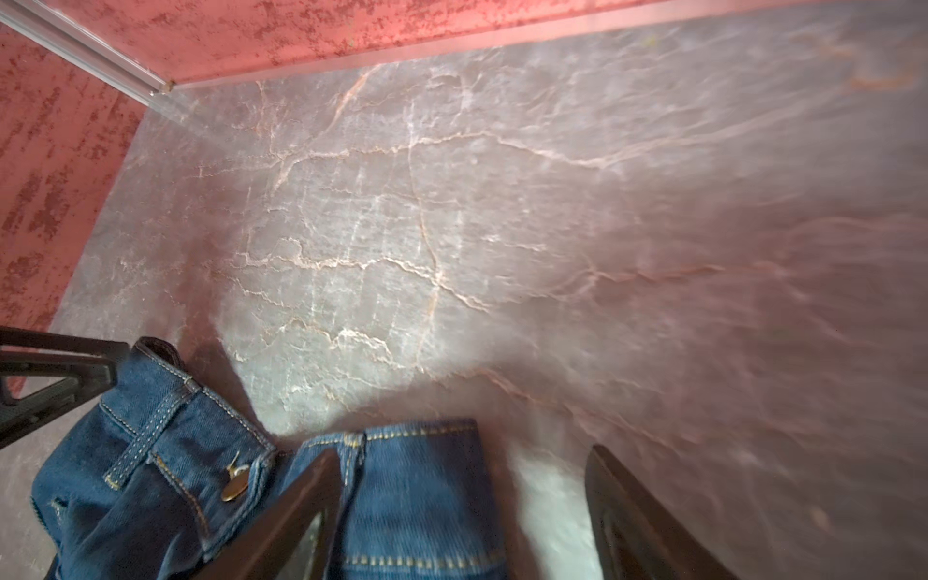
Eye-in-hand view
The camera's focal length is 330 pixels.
Would you need to slide right to line up with the denim?
Options: No | Yes
No
To aim the TCP right at the denim, is that up or down in the image?
Options: down | up
down
